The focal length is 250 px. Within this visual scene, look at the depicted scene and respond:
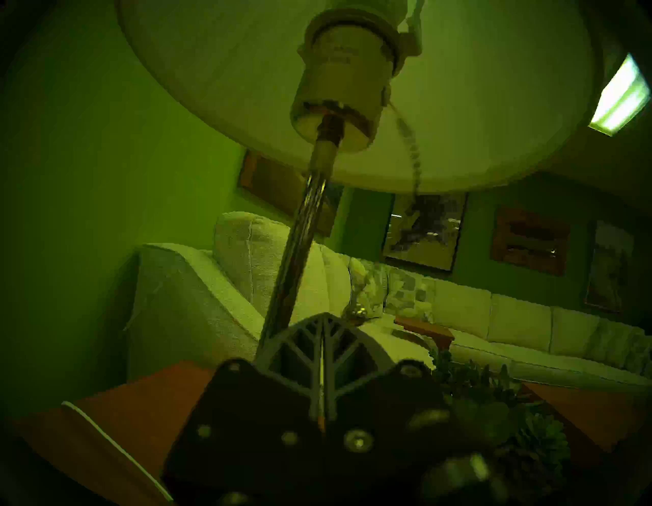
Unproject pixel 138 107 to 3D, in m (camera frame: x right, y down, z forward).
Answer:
(-0.436, -0.341, 0.504)

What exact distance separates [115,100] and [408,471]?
0.730 m

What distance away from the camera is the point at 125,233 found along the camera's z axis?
1.837 feet

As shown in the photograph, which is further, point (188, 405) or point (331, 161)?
point (188, 405)

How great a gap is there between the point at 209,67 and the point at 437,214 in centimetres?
293.9

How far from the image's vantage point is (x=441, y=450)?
47mm

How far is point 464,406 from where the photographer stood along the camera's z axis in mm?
266

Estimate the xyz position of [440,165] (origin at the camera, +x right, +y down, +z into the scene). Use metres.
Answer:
(0.083, -0.060, 0.166)

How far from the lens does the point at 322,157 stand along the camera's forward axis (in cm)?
11.3

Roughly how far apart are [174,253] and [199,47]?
1.759 ft

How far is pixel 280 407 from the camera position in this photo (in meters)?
0.061

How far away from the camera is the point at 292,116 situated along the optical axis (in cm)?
11.4

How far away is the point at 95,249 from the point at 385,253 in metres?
2.632

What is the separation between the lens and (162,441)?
250 millimetres

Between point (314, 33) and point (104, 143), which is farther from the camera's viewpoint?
point (104, 143)

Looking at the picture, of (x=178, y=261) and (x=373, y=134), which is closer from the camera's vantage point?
(x=373, y=134)

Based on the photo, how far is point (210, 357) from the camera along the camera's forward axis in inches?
18.92
